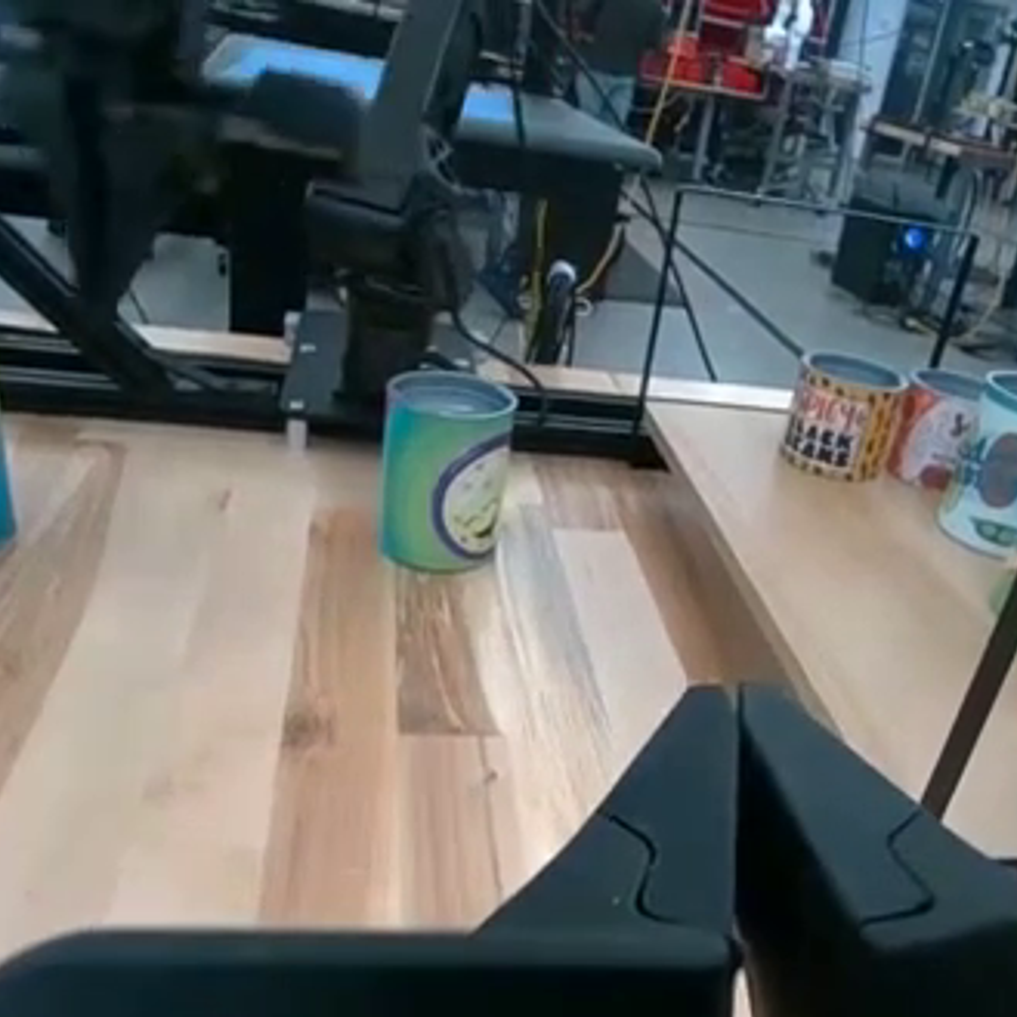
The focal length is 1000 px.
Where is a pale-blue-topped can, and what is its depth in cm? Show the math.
Position in the image: (449, 412)
Edge pixels: (440, 571), (453, 370)
Span in pixels = sqrt((453 - 440)^2 + (571 - 370)^2) = 201 px
Real span ≈ 10.3 cm
Depth = focal length * real span / span in pixels = 1000 * 10.3 / 201 = 51.2 cm
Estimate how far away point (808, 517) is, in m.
0.545
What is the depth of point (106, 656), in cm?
40.9
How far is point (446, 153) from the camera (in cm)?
57.6
